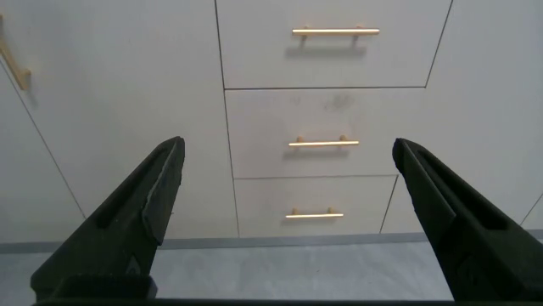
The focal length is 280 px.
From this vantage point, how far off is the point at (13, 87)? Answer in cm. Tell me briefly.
Somewhere near 53.4cm.
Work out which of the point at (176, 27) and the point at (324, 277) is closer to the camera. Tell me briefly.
Going with the point at (176, 27).
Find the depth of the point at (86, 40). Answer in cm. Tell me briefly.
That's 48.9cm.
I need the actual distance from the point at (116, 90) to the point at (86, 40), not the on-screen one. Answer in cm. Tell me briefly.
My estimate is 9.8cm.
